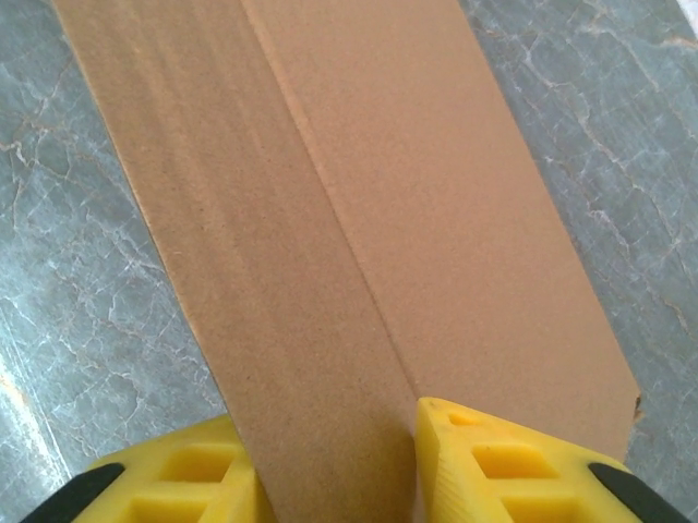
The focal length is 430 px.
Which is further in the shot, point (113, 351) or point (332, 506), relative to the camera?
point (113, 351)

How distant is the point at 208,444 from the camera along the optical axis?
7.1 centimetres

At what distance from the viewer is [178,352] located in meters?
0.229

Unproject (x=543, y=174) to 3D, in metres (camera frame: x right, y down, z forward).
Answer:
(0.128, -0.056, 0.285)

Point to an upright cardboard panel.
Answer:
(327, 219)

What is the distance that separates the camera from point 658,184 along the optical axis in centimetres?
30.3

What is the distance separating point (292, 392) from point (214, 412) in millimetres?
182

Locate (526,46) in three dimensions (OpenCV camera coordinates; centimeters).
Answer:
(12.1, -14.8, 29.5)

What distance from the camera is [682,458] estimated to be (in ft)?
0.923

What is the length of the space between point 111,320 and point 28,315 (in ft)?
0.131

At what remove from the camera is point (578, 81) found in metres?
0.301

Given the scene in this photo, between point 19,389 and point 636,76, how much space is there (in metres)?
0.438

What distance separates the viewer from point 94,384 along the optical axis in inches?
8.65

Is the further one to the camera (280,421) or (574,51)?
(574,51)

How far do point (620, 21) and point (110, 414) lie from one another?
0.425 m

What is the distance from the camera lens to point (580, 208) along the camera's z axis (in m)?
0.289

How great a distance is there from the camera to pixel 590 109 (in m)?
0.300

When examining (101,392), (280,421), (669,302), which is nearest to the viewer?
(280,421)
